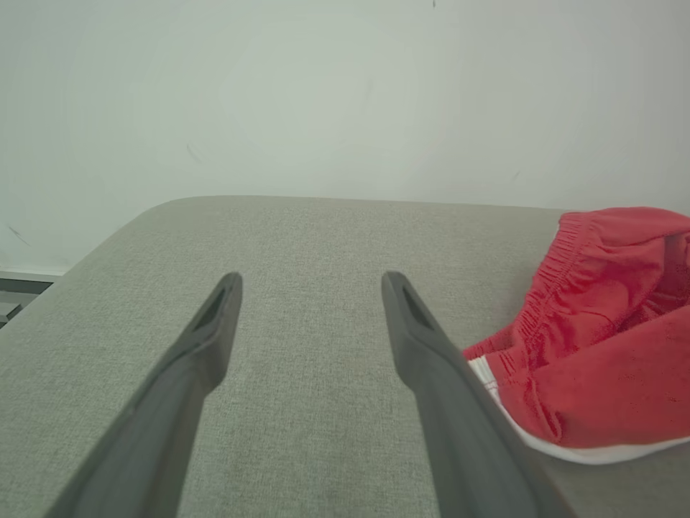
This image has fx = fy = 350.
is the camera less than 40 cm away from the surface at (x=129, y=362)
Yes

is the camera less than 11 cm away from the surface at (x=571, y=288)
No

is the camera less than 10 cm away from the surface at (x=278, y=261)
No

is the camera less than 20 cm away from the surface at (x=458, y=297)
No

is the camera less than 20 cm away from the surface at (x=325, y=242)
No

